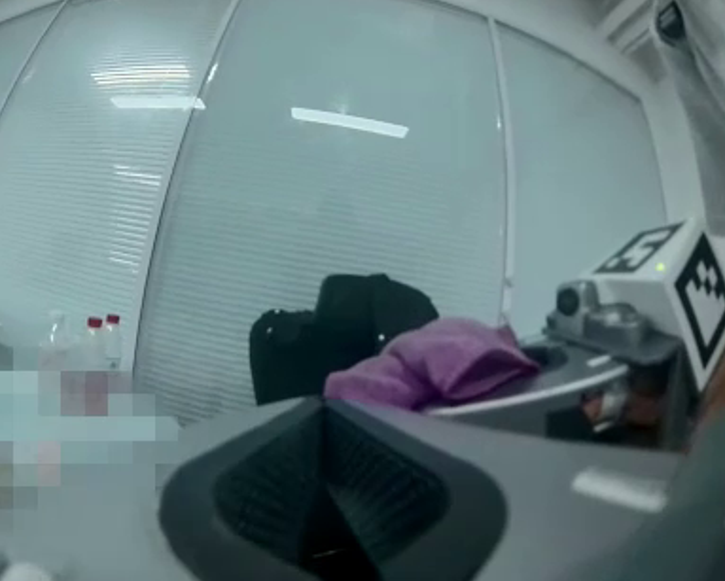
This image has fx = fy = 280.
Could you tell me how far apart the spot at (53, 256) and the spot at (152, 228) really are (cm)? roughly 41.6 centimeters
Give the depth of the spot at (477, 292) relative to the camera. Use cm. Around 92.4 centimeters.
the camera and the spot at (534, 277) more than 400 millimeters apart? Yes
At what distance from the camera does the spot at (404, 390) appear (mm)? 142 millimeters from the camera.
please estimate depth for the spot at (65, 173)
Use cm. Somewhere near 62.3 centimeters.
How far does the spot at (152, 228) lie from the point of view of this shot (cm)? It's about 70.0 centimeters away.
